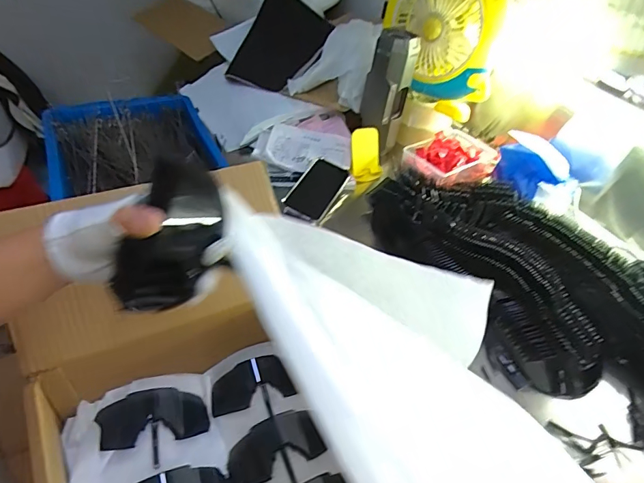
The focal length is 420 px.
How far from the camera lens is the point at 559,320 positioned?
55.7cm

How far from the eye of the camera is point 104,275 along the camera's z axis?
353 millimetres

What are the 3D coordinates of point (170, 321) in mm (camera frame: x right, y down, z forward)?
(-171, 91, 479)

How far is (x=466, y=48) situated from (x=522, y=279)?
1.749 feet

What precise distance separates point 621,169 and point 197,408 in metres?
0.901

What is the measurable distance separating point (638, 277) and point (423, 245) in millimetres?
312

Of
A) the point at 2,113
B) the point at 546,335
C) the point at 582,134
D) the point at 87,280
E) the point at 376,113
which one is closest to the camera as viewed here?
the point at 87,280

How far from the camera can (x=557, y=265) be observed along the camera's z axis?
66.5 cm

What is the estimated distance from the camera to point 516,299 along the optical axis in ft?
1.917

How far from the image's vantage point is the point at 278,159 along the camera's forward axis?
0.807 metres

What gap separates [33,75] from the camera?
1490 mm

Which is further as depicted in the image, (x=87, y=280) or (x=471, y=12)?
(x=471, y=12)

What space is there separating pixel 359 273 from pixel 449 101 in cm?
60.8

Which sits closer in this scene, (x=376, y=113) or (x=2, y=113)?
(x=376, y=113)

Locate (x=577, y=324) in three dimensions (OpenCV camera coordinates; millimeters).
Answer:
(333, 108, 551)

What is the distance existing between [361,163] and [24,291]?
2.069 ft

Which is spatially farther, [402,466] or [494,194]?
[494,194]

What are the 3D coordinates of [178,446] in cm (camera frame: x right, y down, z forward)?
(-16.2, 23.2, 47.8)

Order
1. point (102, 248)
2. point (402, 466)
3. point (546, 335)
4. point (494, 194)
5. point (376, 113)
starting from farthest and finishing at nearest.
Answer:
point (376, 113) > point (494, 194) > point (546, 335) > point (102, 248) > point (402, 466)

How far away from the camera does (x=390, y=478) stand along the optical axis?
242 millimetres

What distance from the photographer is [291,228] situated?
408 millimetres

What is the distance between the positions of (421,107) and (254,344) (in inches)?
25.69

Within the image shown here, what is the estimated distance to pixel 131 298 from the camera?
342 mm
